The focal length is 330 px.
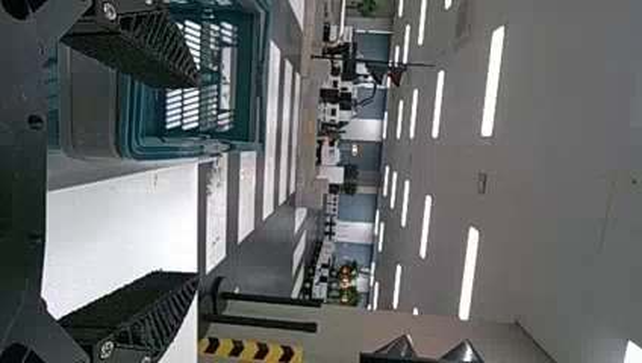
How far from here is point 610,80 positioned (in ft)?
6.994

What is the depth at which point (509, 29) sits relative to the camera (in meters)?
3.612

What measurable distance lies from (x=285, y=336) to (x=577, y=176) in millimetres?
2510

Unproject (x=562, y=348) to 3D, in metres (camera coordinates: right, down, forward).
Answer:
(1.763, 1.236, 2.377)

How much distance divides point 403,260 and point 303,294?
2853 millimetres

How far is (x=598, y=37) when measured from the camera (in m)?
2.281

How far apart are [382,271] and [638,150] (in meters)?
8.742

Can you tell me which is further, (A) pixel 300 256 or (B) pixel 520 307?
(A) pixel 300 256

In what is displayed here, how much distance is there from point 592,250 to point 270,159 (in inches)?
132.10

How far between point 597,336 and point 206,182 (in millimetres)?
2807

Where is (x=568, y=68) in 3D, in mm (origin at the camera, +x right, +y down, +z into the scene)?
(1952, -880, 2566)

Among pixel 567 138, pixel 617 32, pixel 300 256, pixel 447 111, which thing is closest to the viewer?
pixel 617 32

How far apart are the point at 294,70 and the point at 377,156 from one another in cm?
633.3

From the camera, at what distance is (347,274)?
33.934ft

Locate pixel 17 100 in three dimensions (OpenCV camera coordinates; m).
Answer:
(-0.108, -0.028, 0.116)

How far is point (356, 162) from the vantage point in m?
11.544

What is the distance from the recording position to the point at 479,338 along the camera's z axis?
107.21 inches

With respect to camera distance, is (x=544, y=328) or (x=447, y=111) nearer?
(x=544, y=328)

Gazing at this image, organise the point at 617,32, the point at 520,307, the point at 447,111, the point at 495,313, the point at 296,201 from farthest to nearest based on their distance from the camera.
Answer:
1. the point at 296,201
2. the point at 447,111
3. the point at 495,313
4. the point at 520,307
5. the point at 617,32

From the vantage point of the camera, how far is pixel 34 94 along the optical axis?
0.386 ft

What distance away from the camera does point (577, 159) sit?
2.377 m

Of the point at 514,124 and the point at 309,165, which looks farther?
the point at 309,165

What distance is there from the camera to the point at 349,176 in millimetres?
11570
